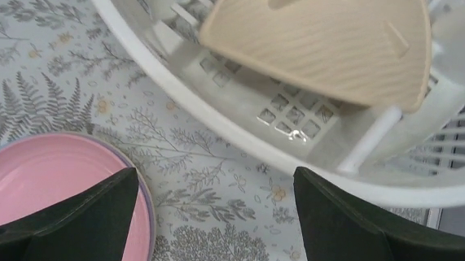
Query: How far must I push the gripper forward so the fingertips line up with the pink plate @ (32,174)?
A) 5.4 centimeters
B) 9.6 centimeters
Result: B
Query: Operator check: the pink plate @ (32,174) left or right of TCP?
A) left
B) right
Result: A
